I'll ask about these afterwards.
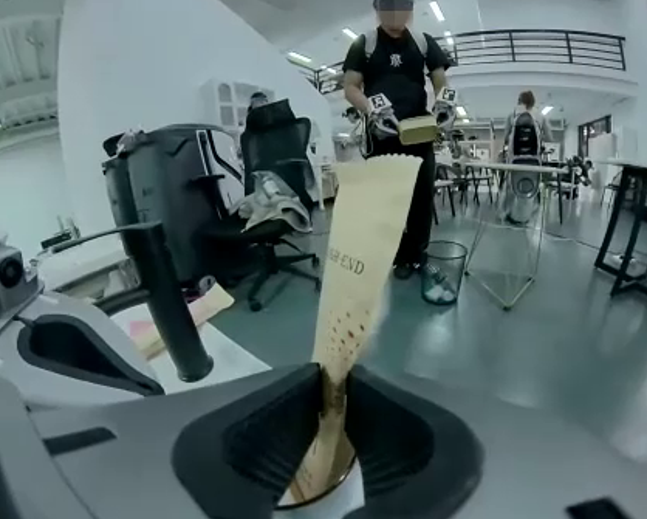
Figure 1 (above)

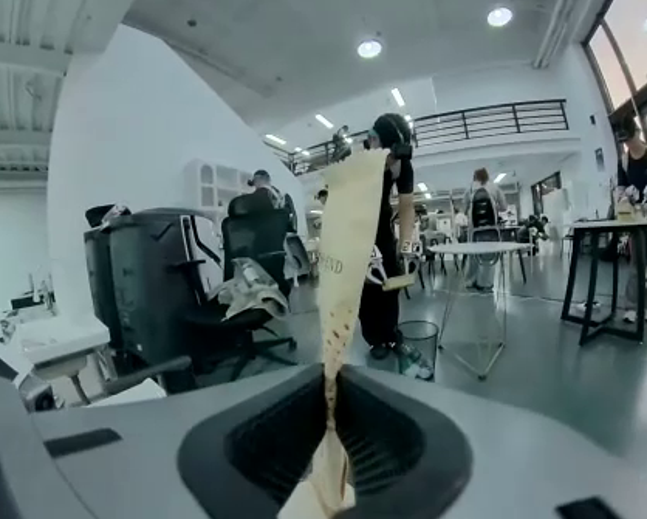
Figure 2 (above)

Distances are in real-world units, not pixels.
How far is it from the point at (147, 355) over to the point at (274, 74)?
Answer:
It's about 7.04 metres.
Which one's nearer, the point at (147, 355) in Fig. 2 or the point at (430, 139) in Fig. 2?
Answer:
Should be the point at (147, 355) in Fig. 2.
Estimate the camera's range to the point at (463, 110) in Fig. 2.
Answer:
4.43 metres or so.
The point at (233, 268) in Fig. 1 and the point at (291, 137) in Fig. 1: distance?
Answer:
It comes to 0.94 metres.
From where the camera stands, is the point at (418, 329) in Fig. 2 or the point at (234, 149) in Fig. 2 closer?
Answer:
That would be the point at (418, 329) in Fig. 2.
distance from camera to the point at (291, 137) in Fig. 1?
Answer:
1.35 metres from the camera.
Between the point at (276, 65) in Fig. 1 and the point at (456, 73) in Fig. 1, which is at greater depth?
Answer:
My answer is the point at (456, 73) in Fig. 1.
